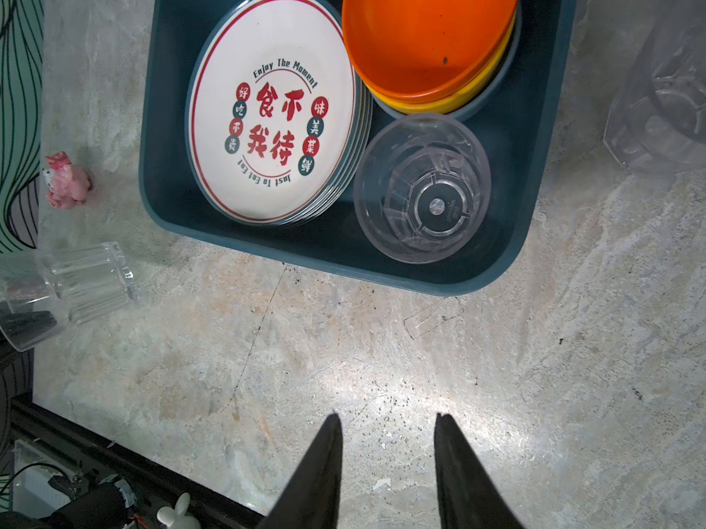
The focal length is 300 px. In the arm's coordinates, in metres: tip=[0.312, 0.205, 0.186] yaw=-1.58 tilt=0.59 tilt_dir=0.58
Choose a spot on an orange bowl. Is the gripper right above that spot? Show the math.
Orange bowl: at (420, 46)
Going straight down, the gripper lands at: (454, 323)
Gap right in the image ≈ -0.018 m
Gap up in the image ≈ 0.202 m
Image right, in the arm's axes = (cos(yaw), sin(yaw)) = (cos(-1.58), sin(-1.58)) = (-0.009, -1.000)
Image up, in the arm's axes = (-sin(yaw), cos(yaw)) = (1.000, -0.009)
Move = gap right × image right + gap up × image up = -0.018 × (-0.009, -1.000) + 0.202 × (1.000, -0.009) = (0.202, 0.016) m
Goal = tip + move = (0.312, 0.205) + (0.202, 0.016) = (0.514, 0.221) m
Distance to move = √(0.202² + 0.016²) = 0.203 m
Lined up (within 0.02 m)? 0.203 ≥ 0.02, so no
